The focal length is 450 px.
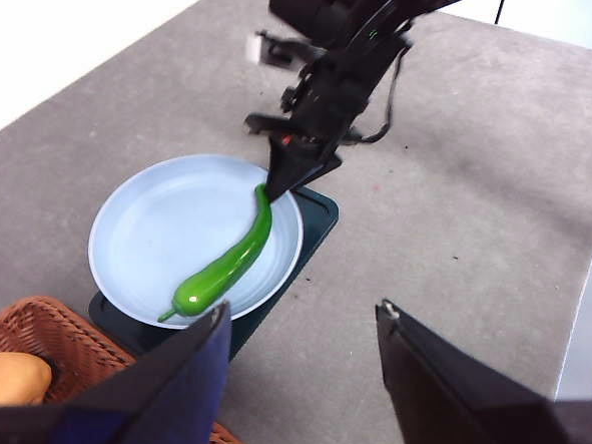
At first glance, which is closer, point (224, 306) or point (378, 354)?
point (224, 306)

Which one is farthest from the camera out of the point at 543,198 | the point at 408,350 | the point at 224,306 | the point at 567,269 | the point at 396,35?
the point at 543,198

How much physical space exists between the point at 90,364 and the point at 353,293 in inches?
10.19

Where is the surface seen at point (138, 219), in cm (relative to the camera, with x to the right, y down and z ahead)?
(-17.1, -0.2, 50.0)

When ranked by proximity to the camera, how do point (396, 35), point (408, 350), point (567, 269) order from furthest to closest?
1. point (567, 269)
2. point (396, 35)
3. point (408, 350)

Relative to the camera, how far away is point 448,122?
65.9 centimetres

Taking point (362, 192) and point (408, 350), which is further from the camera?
point (362, 192)

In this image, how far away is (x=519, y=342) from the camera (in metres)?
0.445

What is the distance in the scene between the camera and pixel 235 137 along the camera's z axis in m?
0.655

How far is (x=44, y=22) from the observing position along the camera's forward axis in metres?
0.666

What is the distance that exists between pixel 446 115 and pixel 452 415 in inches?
25.50

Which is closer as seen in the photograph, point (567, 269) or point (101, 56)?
point (567, 269)

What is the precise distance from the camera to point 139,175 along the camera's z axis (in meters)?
0.502

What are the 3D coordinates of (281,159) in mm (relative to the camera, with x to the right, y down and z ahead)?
(-14, -62, 451)

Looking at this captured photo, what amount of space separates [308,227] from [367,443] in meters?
0.241

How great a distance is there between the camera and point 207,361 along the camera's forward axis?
106mm

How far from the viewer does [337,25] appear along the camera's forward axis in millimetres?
346

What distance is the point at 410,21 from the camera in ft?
1.176

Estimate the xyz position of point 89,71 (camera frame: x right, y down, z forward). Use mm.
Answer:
(-344, -251, 772)

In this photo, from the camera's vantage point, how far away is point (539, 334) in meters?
0.450

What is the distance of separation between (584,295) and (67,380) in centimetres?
52.2

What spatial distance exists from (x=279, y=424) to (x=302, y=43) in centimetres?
33.8

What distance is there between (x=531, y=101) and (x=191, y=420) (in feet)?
2.393
